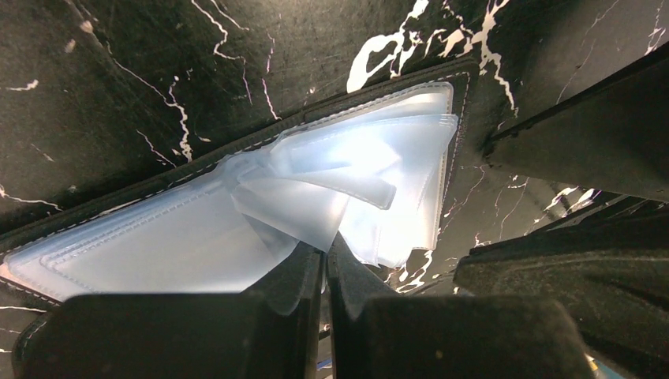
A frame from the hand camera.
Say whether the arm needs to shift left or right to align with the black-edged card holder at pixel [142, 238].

Left.

